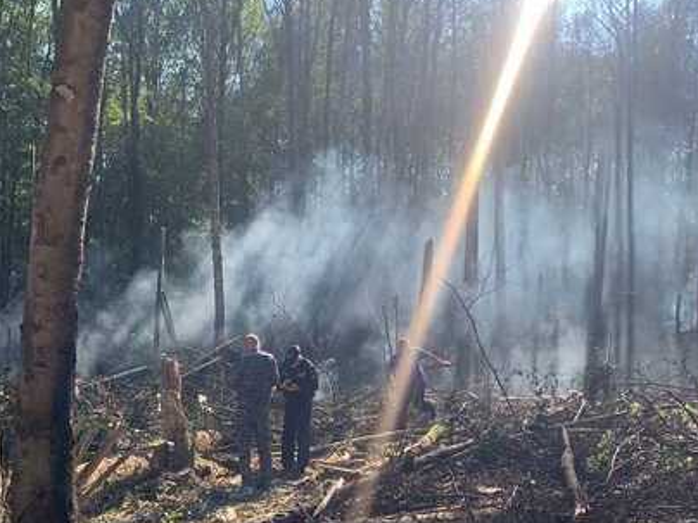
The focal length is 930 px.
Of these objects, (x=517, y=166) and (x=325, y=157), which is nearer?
(x=325, y=157)

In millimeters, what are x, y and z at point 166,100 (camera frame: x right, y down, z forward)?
(-6007, -5288, 30751)

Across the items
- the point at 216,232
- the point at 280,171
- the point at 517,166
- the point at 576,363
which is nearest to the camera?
the point at 216,232

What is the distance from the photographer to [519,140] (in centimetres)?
3440

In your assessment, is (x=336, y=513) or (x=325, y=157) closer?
(x=336, y=513)

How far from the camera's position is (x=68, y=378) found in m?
4.99

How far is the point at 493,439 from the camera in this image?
9.38 meters

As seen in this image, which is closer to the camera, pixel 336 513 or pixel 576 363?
pixel 336 513

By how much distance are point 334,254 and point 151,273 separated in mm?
5022

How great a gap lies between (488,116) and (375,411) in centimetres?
2008

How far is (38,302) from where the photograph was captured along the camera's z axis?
4926mm

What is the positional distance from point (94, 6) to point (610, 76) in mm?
33547

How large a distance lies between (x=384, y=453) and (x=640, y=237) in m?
28.2

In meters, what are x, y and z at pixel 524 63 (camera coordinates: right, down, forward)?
(5.94, -6.73, 31.90)

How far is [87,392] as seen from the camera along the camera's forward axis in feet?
39.6

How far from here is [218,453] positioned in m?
11.1

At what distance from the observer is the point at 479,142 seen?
30.5 metres

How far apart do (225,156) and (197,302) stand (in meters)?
6.11

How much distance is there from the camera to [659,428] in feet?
29.0

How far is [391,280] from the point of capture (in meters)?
25.5

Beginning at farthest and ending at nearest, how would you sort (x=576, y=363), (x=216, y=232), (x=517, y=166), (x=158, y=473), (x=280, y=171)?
(x=517, y=166) → (x=280, y=171) → (x=576, y=363) → (x=216, y=232) → (x=158, y=473)

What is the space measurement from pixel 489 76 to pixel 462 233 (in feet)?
22.9

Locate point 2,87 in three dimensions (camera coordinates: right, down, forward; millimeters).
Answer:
(-8571, -4314, 23036)
